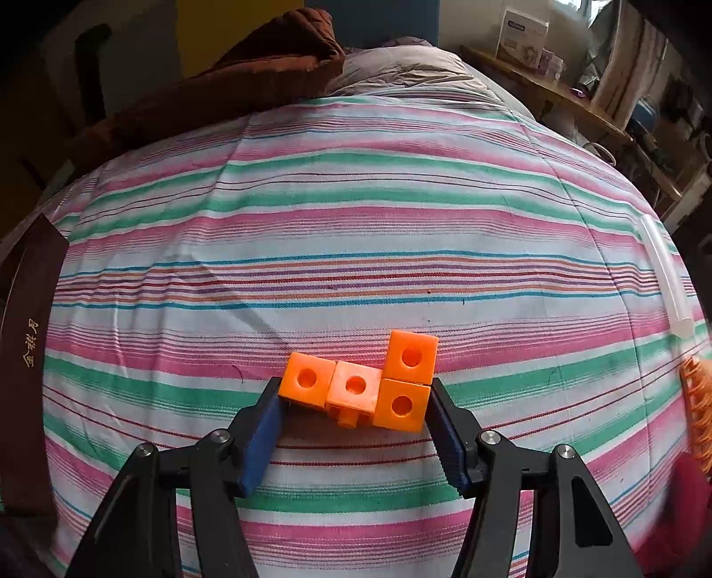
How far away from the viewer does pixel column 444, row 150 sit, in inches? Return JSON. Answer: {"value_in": 8.1}
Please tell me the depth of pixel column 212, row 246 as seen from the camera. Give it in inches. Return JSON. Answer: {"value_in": 6.2}
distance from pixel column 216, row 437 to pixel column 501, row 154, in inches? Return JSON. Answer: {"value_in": 12.2}
